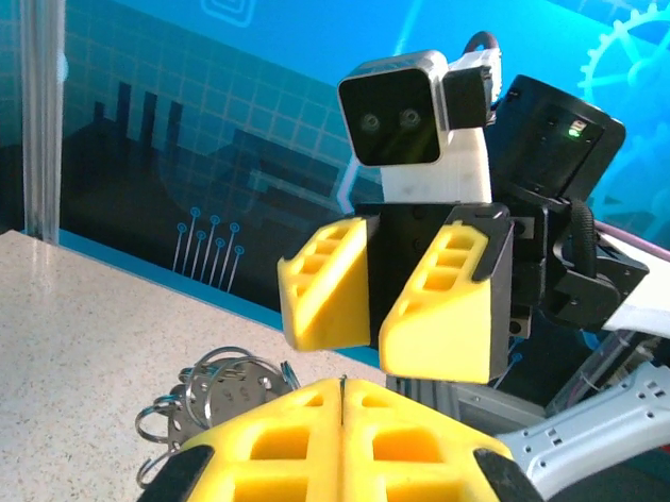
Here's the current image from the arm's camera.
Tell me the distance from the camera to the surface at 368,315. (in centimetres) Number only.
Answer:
18.3
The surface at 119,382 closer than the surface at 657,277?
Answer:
nope
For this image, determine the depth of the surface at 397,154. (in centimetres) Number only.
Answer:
18.4
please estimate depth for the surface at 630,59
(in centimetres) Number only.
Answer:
52.0
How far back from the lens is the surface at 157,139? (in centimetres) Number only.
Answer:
67.1
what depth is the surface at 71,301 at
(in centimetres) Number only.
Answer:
62.6
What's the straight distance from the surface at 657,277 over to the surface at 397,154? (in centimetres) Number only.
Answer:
23.1
